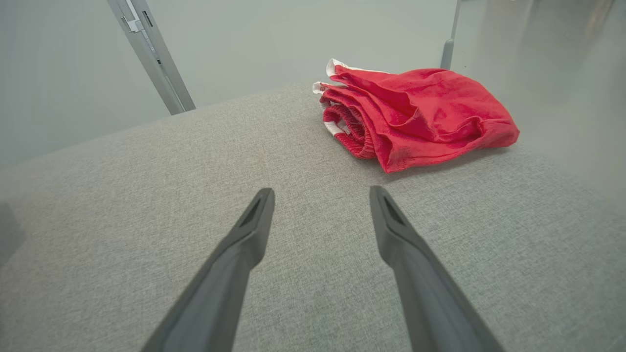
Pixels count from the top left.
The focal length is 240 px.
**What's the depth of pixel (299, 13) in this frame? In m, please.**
~0.641 m.

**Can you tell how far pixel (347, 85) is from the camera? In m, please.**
~0.253 m.

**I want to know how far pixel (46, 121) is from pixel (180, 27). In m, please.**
~0.394 m.

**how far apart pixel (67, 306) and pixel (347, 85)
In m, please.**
~0.300 m.

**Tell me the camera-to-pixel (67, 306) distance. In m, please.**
~0.164 m.

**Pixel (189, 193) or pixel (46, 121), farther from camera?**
Pixel (46, 121).

